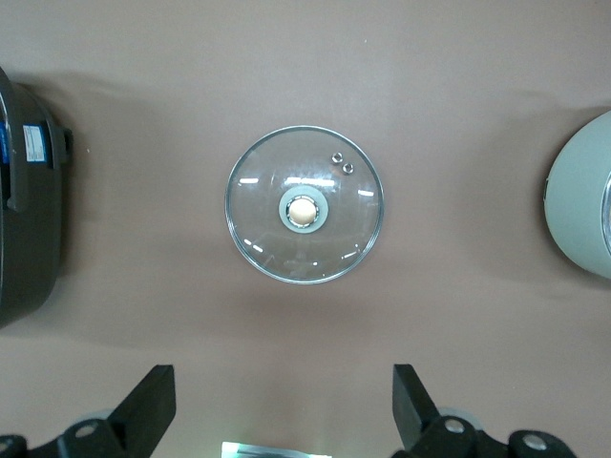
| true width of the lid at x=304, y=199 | 23.8 centimeters |
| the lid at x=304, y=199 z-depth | 52.3 centimeters |
